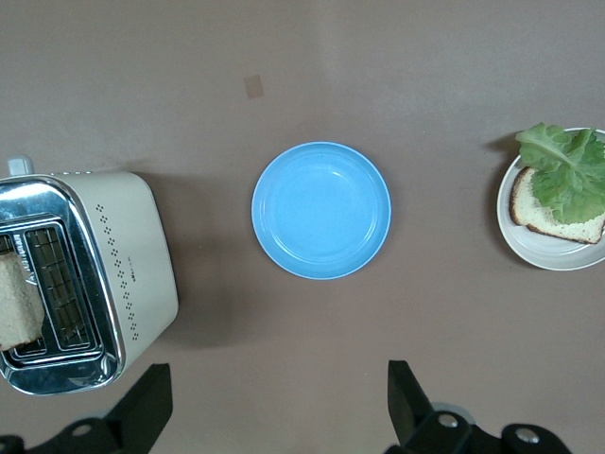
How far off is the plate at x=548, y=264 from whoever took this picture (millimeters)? 523 mm.
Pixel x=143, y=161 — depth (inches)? 21.6 in.
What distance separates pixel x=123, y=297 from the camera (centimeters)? 42.3 cm.
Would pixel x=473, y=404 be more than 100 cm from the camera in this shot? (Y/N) N.
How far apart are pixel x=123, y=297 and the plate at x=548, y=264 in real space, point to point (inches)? 22.5 in.
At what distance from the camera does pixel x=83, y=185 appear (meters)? 0.408 m.
